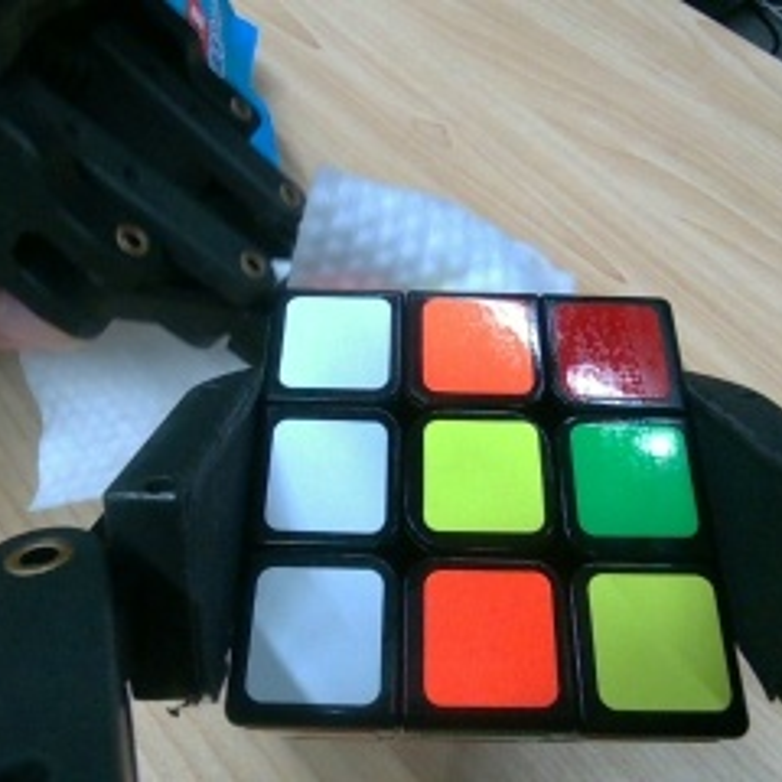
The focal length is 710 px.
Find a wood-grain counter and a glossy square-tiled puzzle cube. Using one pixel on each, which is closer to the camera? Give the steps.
Wood-grain counter: at (751, 210), depth: about 28.8 cm
Glossy square-tiled puzzle cube: at (487, 506), depth: about 7.7 cm
Comparison: 7.7 < 28.8
Closer to the camera: glossy square-tiled puzzle cube
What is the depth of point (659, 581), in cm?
7.3
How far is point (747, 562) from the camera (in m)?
0.070
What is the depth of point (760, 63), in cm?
35.4
